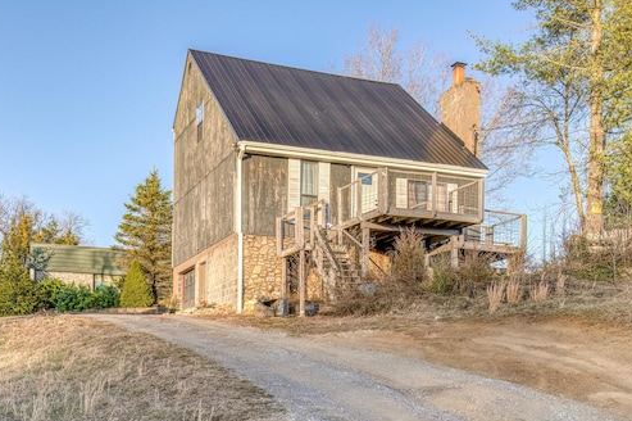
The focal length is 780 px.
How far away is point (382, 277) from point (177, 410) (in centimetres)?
1014

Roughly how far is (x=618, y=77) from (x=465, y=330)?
11969 mm

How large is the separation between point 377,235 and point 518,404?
44.0ft

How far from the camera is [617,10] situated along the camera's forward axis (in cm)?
2245

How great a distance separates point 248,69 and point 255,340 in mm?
14456

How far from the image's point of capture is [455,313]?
1479 centimetres

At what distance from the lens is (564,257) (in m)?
18.7

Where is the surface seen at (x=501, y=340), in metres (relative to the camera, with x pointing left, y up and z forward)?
(-2.88, -2.02, 11.98)

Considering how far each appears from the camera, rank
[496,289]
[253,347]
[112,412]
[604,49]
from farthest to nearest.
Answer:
1. [604,49]
2. [496,289]
3. [253,347]
4. [112,412]

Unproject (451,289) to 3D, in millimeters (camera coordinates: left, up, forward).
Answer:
(-2970, -1723, 16925)

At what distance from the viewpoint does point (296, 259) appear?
21013 mm

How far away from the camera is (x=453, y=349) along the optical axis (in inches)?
455

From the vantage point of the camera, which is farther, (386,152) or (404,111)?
(404,111)

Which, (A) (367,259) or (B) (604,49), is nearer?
(A) (367,259)

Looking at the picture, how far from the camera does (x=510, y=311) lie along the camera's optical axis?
14.2m

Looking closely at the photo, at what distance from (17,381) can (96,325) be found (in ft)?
19.2

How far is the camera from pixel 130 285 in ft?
101

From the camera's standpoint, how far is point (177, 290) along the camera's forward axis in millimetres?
27359

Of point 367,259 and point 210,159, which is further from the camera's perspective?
point 210,159

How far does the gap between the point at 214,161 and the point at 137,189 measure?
41.6 ft

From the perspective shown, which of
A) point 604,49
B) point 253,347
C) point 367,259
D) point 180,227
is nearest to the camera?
point 253,347

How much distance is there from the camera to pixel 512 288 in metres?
15.3

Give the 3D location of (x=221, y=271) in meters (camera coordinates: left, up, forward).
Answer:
(2.69, -1.73, 22.10)
